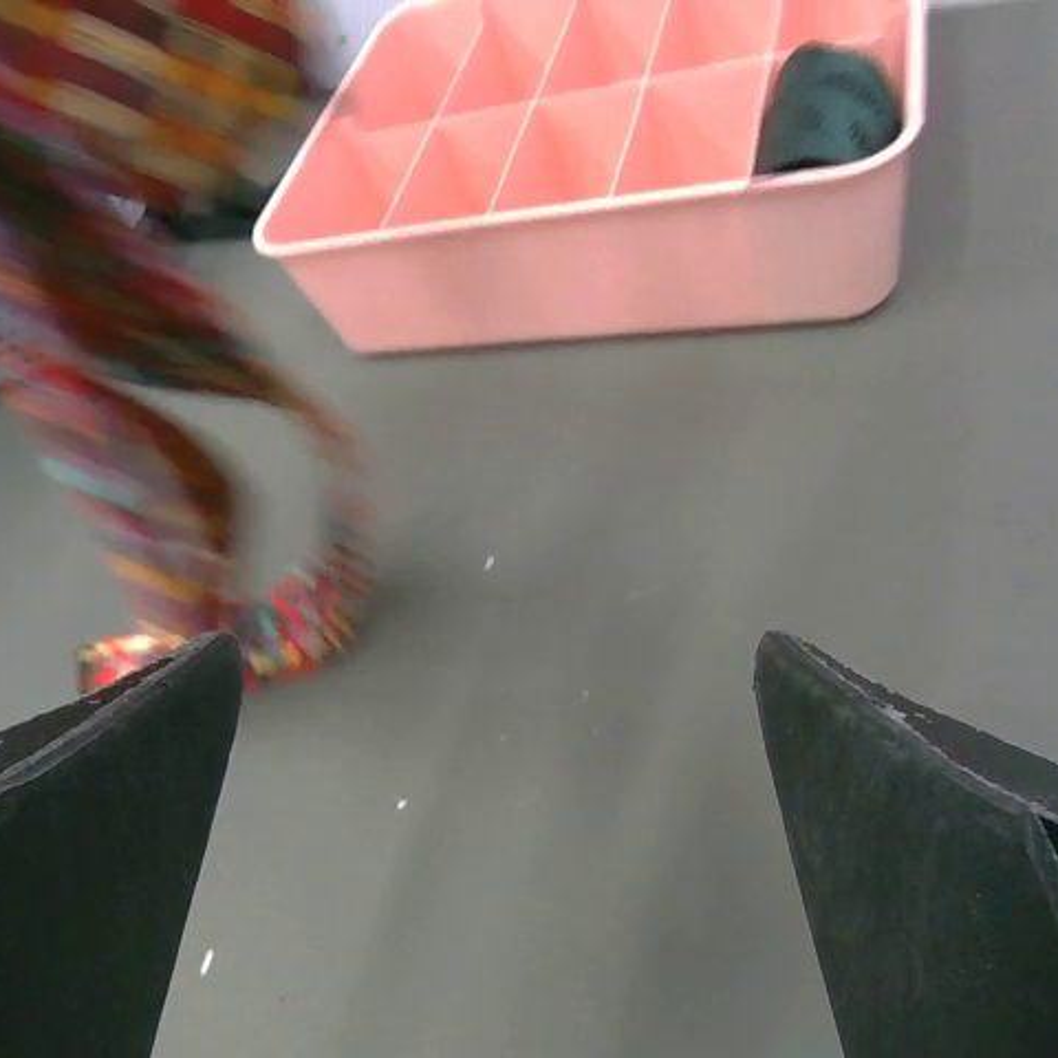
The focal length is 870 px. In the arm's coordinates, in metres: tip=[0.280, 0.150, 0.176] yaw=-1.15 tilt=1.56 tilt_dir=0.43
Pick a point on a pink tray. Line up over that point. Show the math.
Pink tray: pixel (521, 170)
Spot straight below the gripper: (675, 911)
Offset right in the picture ≈ -0.023 m
Offset up in the picture ≈ 0.338 m
Picture right, in the arm's axes = (cos(yaw), sin(yaw)) = (cos(-1.15), sin(-1.15)) = (0.408, -0.913)
Picture up, in the arm's axes = (-sin(yaw), cos(yaw)) = (0.913, 0.408)
Move = offset right * picture right + offset up * picture up = -0.023 * (0.408, -0.913) + 0.338 * (0.913, 0.408) = (0.299, 0.159) m
Goal = tip + move = (0.280, 0.150) + (0.299, 0.159) = (0.579, 0.309) m
Distance to move = sqrt(0.299^2 + 0.159^2) = 0.339 m
Lined up already (within 0.02 m)? 0.339 >= 0.02, so no
